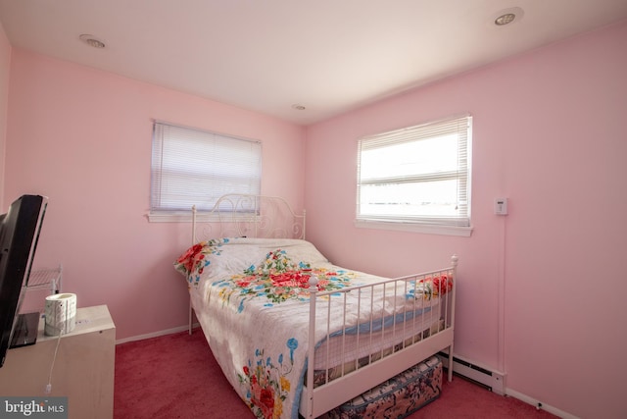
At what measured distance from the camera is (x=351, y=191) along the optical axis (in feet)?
10.4

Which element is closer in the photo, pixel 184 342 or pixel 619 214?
pixel 619 214

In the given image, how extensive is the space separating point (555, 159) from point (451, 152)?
67cm

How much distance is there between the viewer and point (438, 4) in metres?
1.58

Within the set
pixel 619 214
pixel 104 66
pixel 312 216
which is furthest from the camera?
pixel 312 216

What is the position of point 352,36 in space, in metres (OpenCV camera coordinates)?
(0.25, -1.12, 1.88)

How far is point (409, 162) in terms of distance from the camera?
8.57ft

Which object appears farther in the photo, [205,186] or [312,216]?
[312,216]

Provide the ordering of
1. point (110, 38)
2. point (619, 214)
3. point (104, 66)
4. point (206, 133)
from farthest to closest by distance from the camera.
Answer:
point (206, 133), point (104, 66), point (110, 38), point (619, 214)

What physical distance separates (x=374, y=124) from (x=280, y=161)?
4.08ft

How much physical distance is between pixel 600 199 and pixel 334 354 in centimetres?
176

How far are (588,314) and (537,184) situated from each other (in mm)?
815

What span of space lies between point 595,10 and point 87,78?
349 cm

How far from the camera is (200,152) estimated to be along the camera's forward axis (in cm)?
295

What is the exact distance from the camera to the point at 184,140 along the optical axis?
2.86 meters

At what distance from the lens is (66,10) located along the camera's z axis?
1.71 metres

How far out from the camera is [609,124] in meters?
1.65

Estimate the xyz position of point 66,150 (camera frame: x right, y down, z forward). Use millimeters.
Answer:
(-1967, -467, 2297)

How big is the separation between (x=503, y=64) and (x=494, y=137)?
0.52m

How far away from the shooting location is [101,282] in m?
2.43

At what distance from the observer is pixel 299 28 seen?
182 cm

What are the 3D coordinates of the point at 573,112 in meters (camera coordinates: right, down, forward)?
(1.60, -0.60, 1.78)

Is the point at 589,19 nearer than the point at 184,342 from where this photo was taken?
Yes
